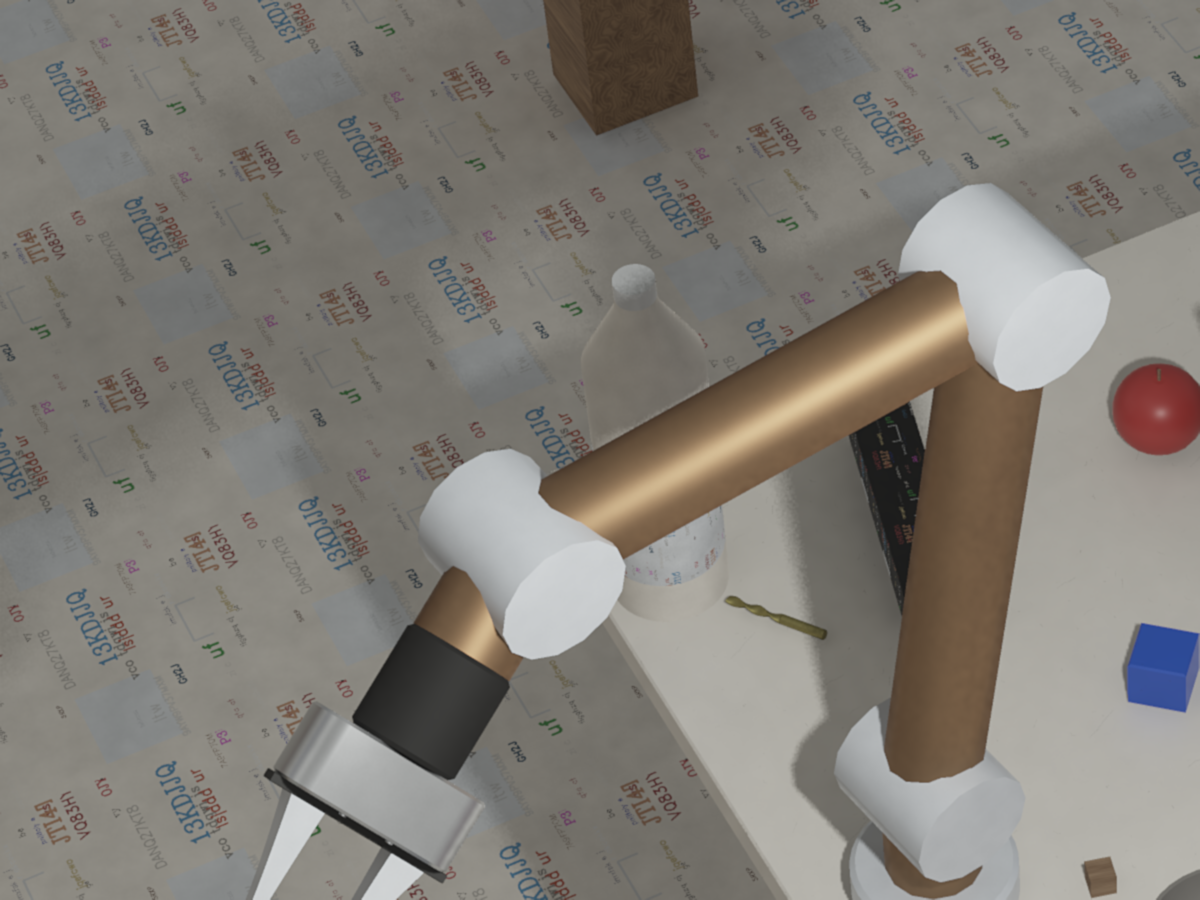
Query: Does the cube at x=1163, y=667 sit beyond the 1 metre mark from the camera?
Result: yes
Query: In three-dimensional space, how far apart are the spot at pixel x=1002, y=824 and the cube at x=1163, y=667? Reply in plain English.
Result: From the spot at pixel x=1002, y=824 to the cube at x=1163, y=667 it is 0.23 metres.
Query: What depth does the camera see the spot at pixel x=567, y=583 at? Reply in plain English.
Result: Looking through the camera, the spot at pixel x=567, y=583 is about 2.71 metres away.
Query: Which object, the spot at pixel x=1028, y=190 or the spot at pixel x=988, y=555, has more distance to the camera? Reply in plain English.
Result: Of the spot at pixel x=1028, y=190 and the spot at pixel x=988, y=555, the one sitting further away is the spot at pixel x=1028, y=190.
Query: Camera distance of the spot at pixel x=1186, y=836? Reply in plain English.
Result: The range from the camera to the spot at pixel x=1186, y=836 is 3.13 metres.
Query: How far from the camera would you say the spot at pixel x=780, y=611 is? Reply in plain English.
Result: Relative to the camera, the spot at pixel x=780, y=611 sits at a depth of 3.31 metres.
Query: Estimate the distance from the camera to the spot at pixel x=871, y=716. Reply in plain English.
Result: Relative to the camera, the spot at pixel x=871, y=716 sits at a depth of 3.03 metres.
